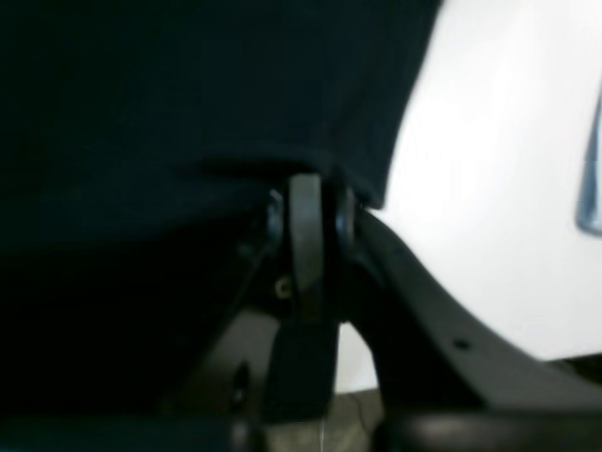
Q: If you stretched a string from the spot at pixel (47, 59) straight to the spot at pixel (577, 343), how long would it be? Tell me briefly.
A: Approximately 12.8in.
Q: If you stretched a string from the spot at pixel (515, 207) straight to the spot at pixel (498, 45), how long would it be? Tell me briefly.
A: Approximately 3.9in.
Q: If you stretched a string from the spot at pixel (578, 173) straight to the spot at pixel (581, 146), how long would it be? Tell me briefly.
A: Approximately 0.7in.
